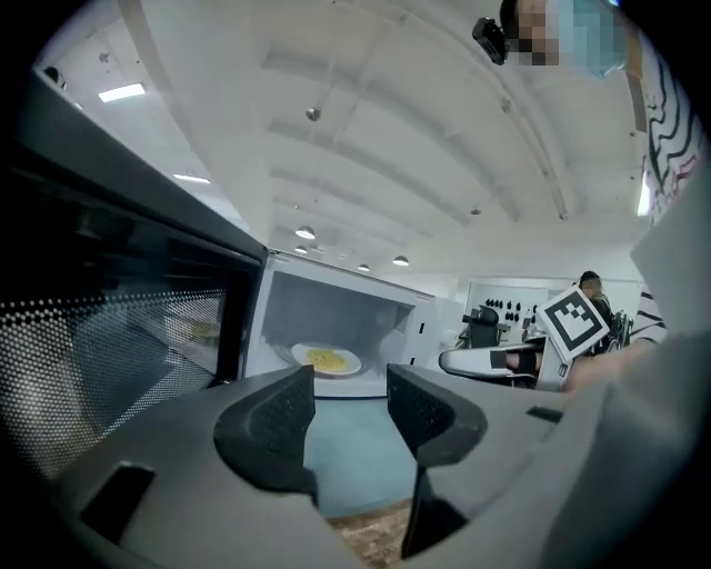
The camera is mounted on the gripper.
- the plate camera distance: 35.3 centimeters
